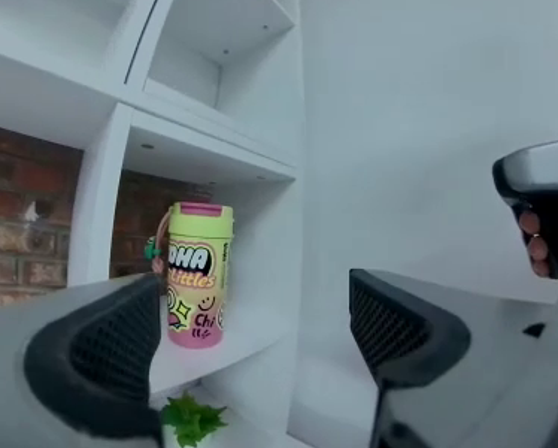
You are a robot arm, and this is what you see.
**Compare the depth of the point at column 154, row 321 and the point at column 290, row 274; which is closer to the camera?**
The point at column 154, row 321.

**Compare the depth of the point at column 221, row 235 and the point at column 290, row 357; which is closer to the camera?**
The point at column 221, row 235.

**Compare the depth of the point at column 199, row 33 and the point at column 214, row 314; which is closer to the camera?**
The point at column 214, row 314.

**From the camera, how far is the point at column 402, row 260?**
About 47.0 cm.

**Estimate how far the point at column 221, row 235 lies from the point at column 214, row 314 in the physical scene.**
About 9.9 cm.

**Find the distance between the point at column 199, row 33 and the point at column 290, row 357.**
About 68.0 cm.

